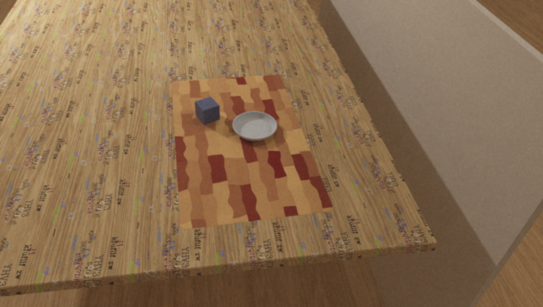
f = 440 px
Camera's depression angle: 42°
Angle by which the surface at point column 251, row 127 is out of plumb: 90°
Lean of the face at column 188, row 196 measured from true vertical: 90°
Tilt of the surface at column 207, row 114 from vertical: 1°
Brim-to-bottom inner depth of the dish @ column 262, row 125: 1.5 cm
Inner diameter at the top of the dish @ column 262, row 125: 11.3 cm
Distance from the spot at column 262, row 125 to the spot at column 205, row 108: 15.7 cm
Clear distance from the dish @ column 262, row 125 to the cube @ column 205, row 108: 4.4 cm
